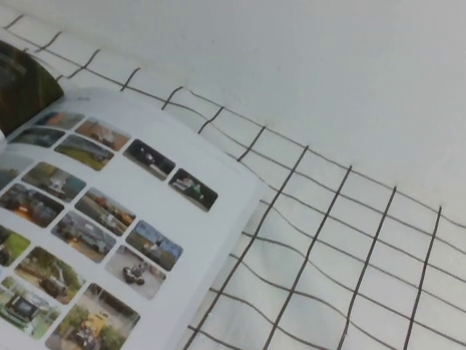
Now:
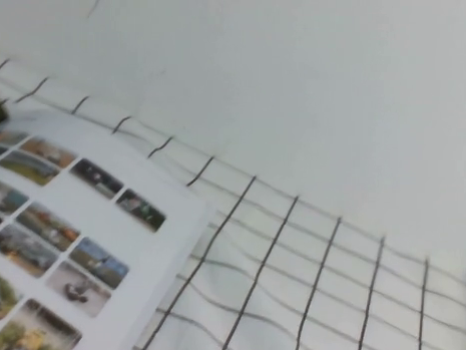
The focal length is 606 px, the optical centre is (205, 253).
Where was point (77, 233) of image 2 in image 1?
[133, 216]
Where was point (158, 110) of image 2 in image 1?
[210, 82]
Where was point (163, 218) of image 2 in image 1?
[215, 196]
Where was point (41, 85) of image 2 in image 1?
[93, 58]
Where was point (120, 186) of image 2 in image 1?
[172, 166]
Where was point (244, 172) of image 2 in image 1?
[296, 143]
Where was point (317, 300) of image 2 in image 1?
[368, 276]
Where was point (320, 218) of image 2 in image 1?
[374, 188]
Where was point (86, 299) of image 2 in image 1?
[143, 281]
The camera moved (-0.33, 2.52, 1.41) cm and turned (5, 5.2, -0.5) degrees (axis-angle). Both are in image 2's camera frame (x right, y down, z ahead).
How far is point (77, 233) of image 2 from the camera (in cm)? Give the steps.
Same point in image 1: (133, 216)
Lens distortion: small
Corrected for the turn = (133, 216) rotated by (-5, -5.2, 0.5) degrees = (77, 268)
Parallax in y = 268 - 233 = 35 px
Pixels from centre = 268 - 253 = 15 px
Depth = (focal length × move down - pixels from centre × move ahead) / parallax = (606 × 2.52 - 15 × 1.41) / 35 = (1527.12 - 21.15) / 35 = 1505.97 / 35 = 43.0 cm
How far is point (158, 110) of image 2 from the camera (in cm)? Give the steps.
Same point in image 1: (210, 82)
Lens distortion: small
Corrected for the turn = (210, 82) rotated by (-5, -5.2, 0.5) degrees = (157, 137)
Parallax in y = 137 - 110 = 27 px
Pixels from centre = 137 - 253 = -116 px
Depth = (focal length × move down - pixels from centre × move ahead) / parallax = (606 × 2.52 - (-116) × 1.41) / 27 = (1527.12 - (-163.56)) / 27 = 1690.68 / 27 = 62.6 cm
